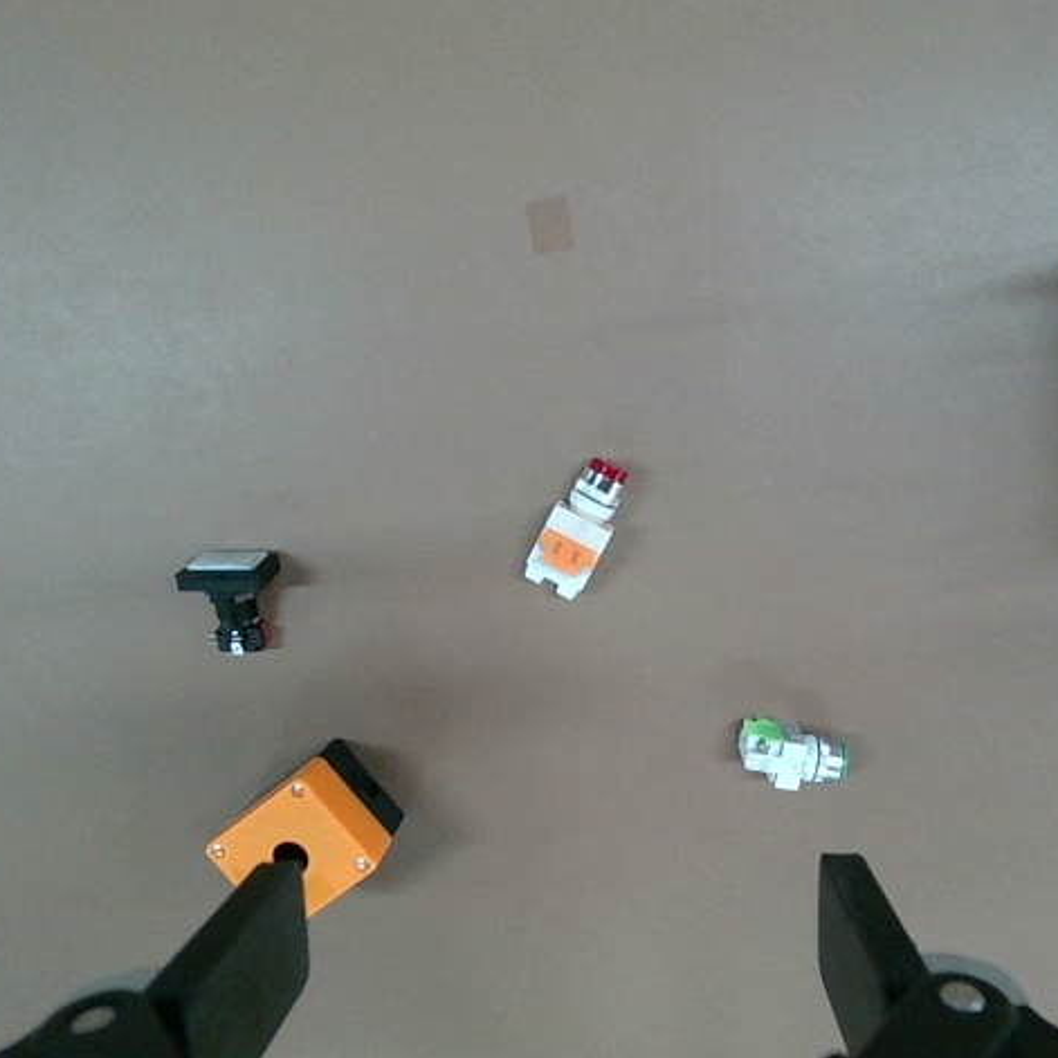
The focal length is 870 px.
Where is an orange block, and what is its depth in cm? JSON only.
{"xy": [329, 818], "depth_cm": 50.3}
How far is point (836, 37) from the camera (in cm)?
47.9
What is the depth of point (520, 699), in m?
0.554
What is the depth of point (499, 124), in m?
0.491
